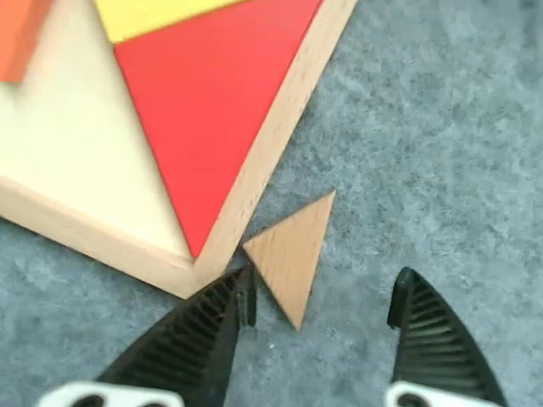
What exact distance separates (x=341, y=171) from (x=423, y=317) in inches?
2.03

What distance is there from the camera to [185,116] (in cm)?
11.3

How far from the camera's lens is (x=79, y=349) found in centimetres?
13.1

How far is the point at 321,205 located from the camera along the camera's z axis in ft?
0.41

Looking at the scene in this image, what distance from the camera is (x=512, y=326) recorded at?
5.19 inches

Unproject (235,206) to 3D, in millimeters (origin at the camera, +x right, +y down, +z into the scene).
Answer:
(-14, 1, 117)

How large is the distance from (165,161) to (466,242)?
3.98 inches

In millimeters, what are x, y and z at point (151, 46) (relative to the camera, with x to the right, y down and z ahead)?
(-37, -46, 111)

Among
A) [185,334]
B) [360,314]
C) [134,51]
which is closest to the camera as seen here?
[185,334]

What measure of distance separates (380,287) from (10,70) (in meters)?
0.13

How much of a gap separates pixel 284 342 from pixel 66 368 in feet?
0.25

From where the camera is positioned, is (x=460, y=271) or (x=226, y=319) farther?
(x=460, y=271)

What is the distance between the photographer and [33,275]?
12.8 centimetres

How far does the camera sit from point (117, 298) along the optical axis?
5.09 inches

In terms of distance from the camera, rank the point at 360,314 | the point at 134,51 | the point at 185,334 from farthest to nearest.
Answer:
1. the point at 360,314
2. the point at 134,51
3. the point at 185,334

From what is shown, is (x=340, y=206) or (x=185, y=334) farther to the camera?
(x=340, y=206)

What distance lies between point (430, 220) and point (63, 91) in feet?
0.41

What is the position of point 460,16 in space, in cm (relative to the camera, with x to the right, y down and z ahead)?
(5.7, -5.9, 12.1)

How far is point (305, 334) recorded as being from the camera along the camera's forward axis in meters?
0.13

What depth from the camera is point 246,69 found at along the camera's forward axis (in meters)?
0.11

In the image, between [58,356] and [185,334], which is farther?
[58,356]

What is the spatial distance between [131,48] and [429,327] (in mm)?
110

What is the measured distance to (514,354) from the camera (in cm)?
13.3
